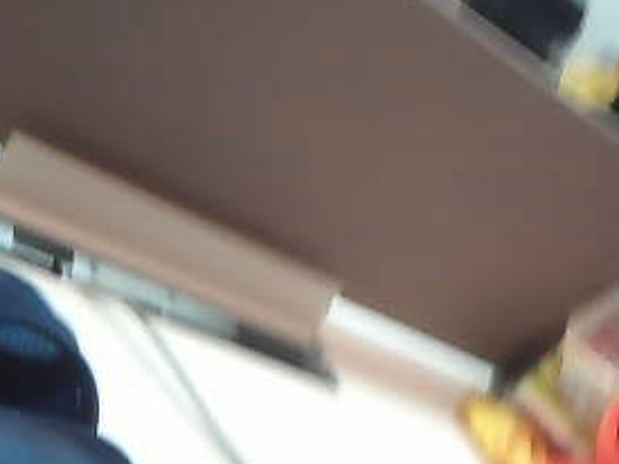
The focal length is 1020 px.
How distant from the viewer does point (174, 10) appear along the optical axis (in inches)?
32.72

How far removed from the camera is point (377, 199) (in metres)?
1.002

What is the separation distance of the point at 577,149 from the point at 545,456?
1.029 ft

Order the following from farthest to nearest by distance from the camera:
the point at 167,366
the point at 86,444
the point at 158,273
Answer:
the point at 158,273, the point at 167,366, the point at 86,444

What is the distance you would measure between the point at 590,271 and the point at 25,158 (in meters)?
0.631

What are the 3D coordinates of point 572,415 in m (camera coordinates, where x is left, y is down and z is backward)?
(-0.276, 0.192, -1.087)

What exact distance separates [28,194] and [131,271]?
11.1 cm

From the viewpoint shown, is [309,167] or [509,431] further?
[509,431]

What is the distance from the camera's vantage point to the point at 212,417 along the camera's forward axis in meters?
0.790

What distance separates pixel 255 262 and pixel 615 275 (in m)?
0.434

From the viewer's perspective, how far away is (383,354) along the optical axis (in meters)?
1.101

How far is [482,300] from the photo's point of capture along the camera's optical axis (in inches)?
44.34

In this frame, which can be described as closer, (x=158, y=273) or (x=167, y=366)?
(x=167, y=366)

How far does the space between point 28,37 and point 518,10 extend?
2743mm

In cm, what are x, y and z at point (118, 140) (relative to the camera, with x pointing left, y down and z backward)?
(16.9, -8.0, -89.3)

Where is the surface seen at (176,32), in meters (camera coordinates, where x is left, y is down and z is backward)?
(0.111, -0.166, -0.844)

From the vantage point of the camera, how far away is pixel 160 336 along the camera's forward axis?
32.96 inches

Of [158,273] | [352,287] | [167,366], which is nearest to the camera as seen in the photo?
[167,366]

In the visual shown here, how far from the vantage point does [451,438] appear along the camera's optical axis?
103.9 cm

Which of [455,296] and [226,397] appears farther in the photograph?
[455,296]

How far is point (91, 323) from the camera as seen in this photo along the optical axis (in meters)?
0.787

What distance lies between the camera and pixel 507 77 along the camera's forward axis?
0.951 meters

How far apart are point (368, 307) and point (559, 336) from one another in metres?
0.250
